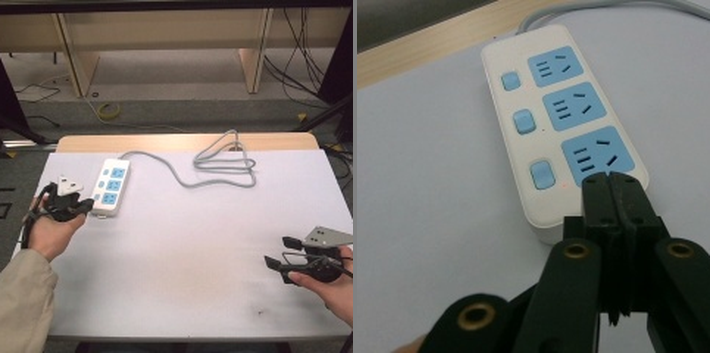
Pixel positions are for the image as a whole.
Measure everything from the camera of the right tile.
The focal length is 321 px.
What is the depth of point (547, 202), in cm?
17.0
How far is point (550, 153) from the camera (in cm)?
18.6
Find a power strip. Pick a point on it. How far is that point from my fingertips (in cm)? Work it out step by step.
Where the fingertips would meet: at (609, 198), depth ≈ 11.4 cm
Power strip: at (560, 125), depth ≈ 19.6 cm
Ahead = object depth - fingertip depth = 19.6 - 11.4 = 8.2 cm
Right of the fingertips ≈ -2.3 cm
Down from the fingertips ≈ -3.9 cm
Distance = √(ahead² + right² + down²) = √(8.2² + (-2.3)² + (-3.9)²) = 9.4 cm
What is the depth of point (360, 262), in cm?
19.5
